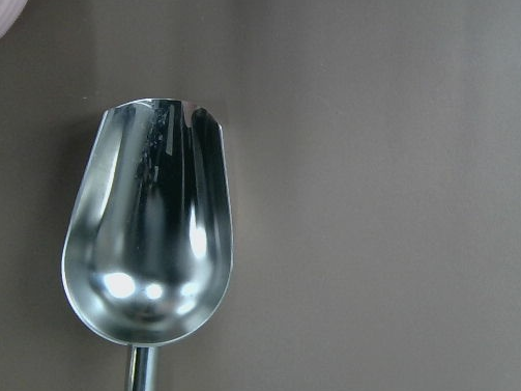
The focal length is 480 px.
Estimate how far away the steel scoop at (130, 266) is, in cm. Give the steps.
True size ≈ 9.6 cm
Opposite edges: (65, 250), (224, 290)
Apparent size = √((224 − 65)² + (290 − 250)²) = 164 px
Depth = focal length × true size ÷ apparent size = 480 × 9.6 ÷ 164 = 28.1 cm
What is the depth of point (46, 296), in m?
0.32
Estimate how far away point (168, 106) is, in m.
0.30
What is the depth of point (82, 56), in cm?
30.0
